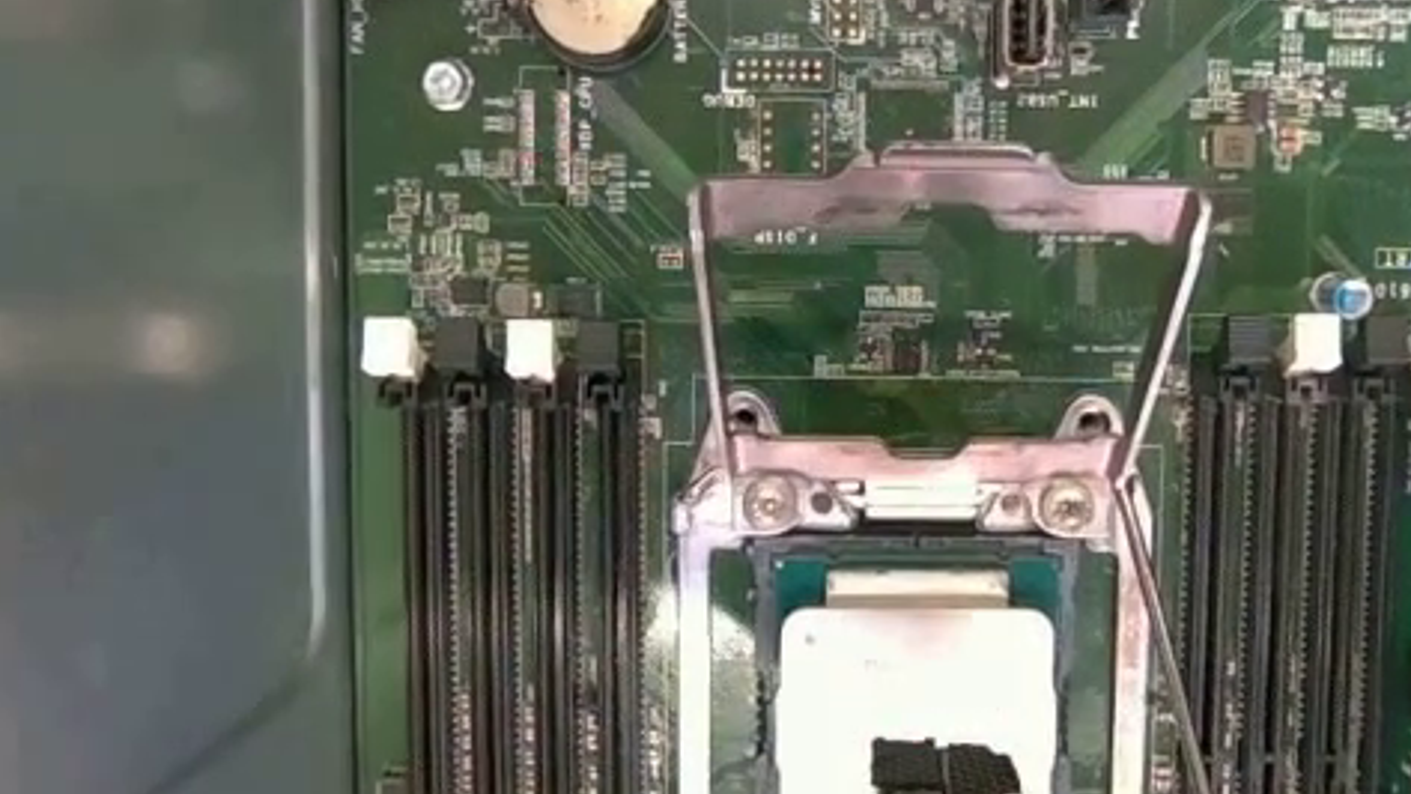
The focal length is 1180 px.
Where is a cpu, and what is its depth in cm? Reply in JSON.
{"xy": [893, 670], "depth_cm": 18.4}
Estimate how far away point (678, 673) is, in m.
0.193
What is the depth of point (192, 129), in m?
0.150
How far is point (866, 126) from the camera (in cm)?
18.9
